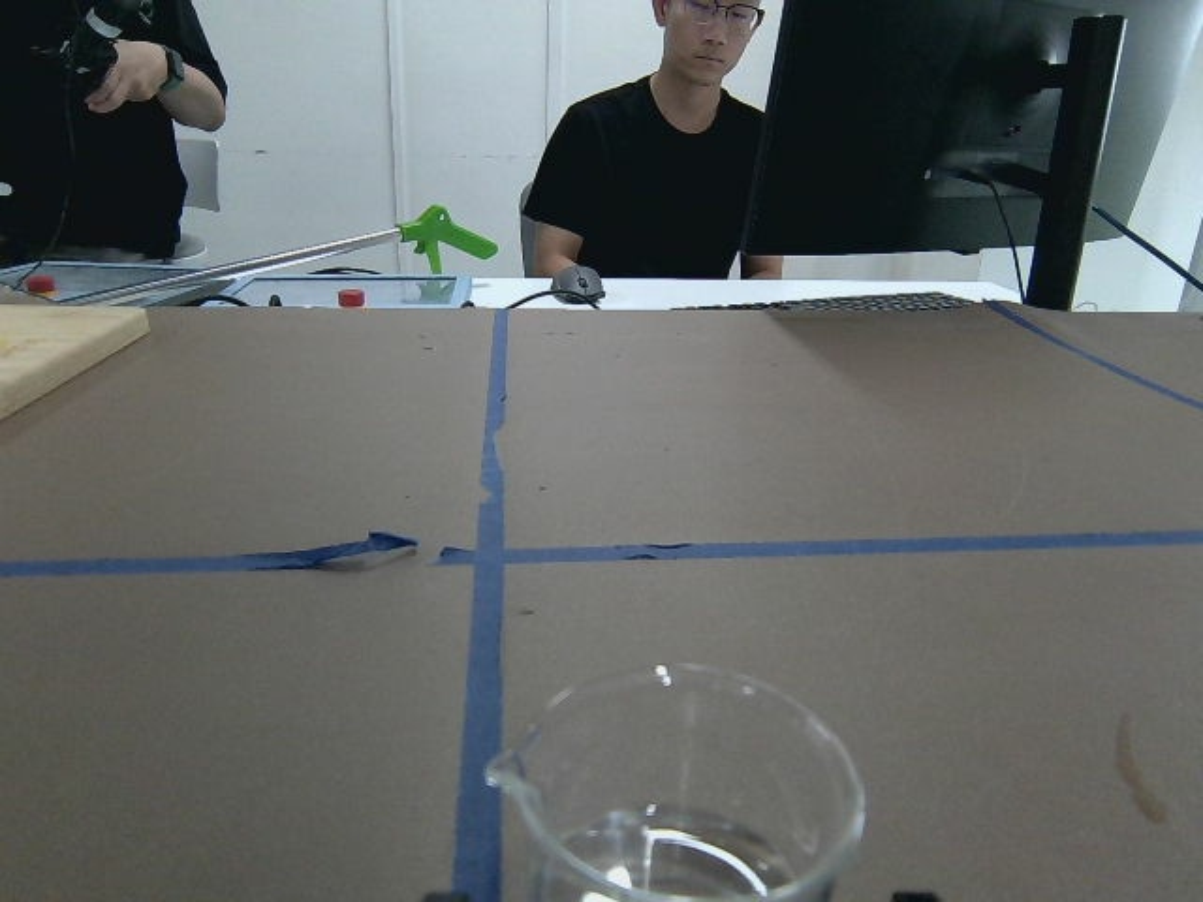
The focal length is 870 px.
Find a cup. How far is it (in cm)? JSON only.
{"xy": [679, 799], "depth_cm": 20.0}
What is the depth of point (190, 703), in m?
0.230
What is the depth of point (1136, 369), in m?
0.576
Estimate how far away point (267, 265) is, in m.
1.056
